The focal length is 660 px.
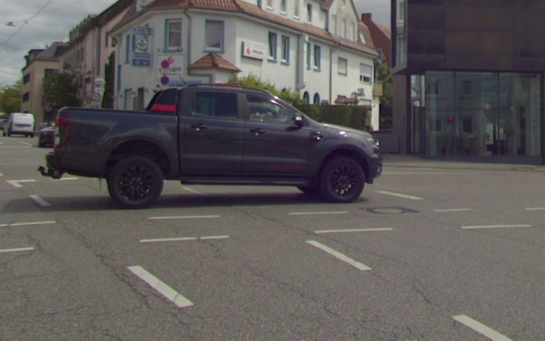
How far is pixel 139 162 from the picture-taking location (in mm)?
10031

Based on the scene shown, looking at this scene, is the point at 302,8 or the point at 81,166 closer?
the point at 81,166

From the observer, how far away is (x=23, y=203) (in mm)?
10985

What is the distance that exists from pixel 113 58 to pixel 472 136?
1214 inches

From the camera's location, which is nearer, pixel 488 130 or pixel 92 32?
pixel 488 130

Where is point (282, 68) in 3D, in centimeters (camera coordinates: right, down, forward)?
(59, -626, 4211)

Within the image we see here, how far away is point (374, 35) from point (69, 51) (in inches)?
1424

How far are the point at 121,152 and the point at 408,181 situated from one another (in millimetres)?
8094

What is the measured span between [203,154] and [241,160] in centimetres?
57

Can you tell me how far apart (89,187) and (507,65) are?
809 inches

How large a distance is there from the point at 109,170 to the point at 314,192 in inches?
121

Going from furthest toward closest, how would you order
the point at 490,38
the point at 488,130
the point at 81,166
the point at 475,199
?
the point at 488,130 → the point at 490,38 → the point at 475,199 → the point at 81,166

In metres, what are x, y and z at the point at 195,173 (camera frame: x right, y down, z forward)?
(-1.11, 0.02, 10.28)

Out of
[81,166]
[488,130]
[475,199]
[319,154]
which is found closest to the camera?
[81,166]

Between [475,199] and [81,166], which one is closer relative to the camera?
[81,166]

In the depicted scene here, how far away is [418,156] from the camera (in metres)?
27.3

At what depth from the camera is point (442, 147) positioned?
5014cm

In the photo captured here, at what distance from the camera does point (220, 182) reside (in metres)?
10.5

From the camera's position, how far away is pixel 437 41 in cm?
2586

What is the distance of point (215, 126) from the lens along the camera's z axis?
33.9 ft

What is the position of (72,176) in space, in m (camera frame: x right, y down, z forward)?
(-2.77, 0.04, 10.03)

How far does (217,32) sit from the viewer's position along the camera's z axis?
3729cm

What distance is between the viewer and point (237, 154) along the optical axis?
34.2 ft
